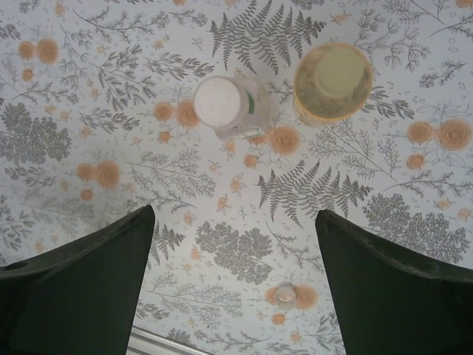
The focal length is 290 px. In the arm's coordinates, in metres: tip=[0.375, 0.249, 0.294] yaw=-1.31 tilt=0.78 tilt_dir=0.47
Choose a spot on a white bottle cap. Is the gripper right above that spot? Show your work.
White bottle cap: pixel (219, 100)
Spot straight below the gripper: (277, 169)
Error right in the picture: about -0.027 m
Error up in the picture: about 0.068 m
Picture right, in the arm's axes = (cos(yaw), sin(yaw)) = (cos(-1.31), sin(-1.31)) = (0.258, -0.966)
Picture up, in the arm's axes = (-sin(yaw), cos(yaw)) = (0.966, 0.258)
Move = error right * picture right + error up * picture up = -0.027 * (0.258, -0.966) + 0.068 * (0.966, 0.258) = (0.059, 0.044) m
Target = tip + move = (0.375, 0.249) + (0.059, 0.044) = (0.434, 0.293) m
Distance to move = sqrt(0.059^2 + 0.044^2) = 0.074 m
Lined up (within 0.02 m)? 0.074 >= 0.02, so no
